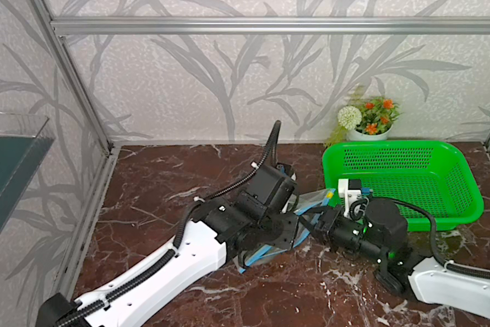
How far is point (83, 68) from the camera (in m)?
1.062
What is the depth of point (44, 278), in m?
0.969
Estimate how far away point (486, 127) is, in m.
1.225
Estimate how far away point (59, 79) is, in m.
1.037
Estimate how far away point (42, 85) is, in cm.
96.5
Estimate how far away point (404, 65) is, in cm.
107.2
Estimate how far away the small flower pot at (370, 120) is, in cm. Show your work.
Actual span ≈ 11.8 cm
Opposite edges: (364, 100), (377, 141)
Span in pixels = √((377 - 364)² + (141 - 100)²) = 43 px
Focal length ≈ 410 px
Distance from the camera = focal length × actual span / span in pixels = 410 × 11.8 / 43 = 112.5 cm
